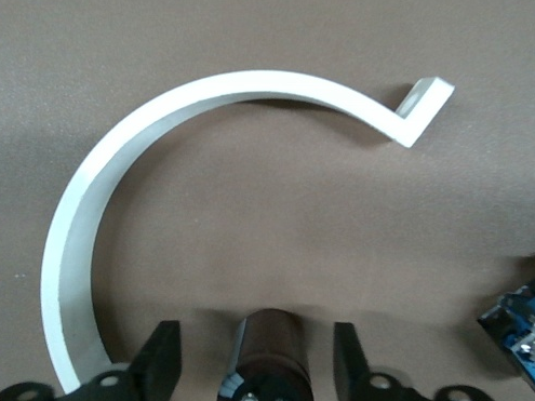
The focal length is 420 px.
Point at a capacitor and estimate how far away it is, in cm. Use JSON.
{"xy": [266, 373], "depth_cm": 12.1}
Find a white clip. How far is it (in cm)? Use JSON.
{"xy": [92, 227], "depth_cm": 15.7}
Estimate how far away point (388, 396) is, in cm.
10.9
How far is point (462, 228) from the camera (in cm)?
16.6
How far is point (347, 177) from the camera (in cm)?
16.4
